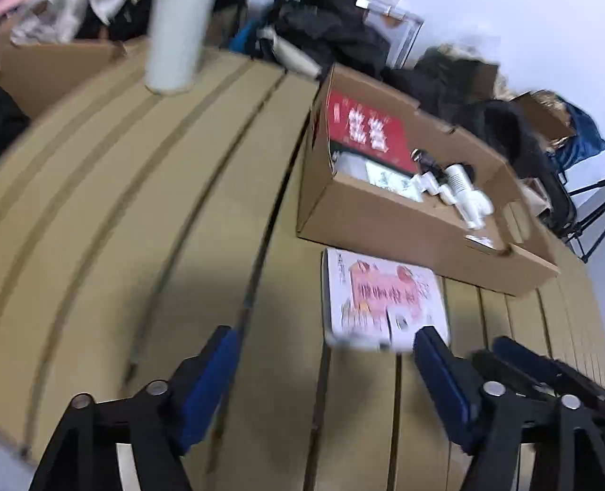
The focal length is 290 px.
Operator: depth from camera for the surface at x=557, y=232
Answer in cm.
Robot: 51.9 cm from the camera.
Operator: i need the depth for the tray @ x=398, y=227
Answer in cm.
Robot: Somewhere near 20.5 cm.
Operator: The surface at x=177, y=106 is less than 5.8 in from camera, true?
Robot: No.
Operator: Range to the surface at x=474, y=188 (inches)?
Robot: 16.0 in.
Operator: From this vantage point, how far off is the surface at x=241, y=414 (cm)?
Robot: I'd say 14.8 cm.
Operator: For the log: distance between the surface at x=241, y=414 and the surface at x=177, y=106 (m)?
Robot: Looks like 0.295 m.
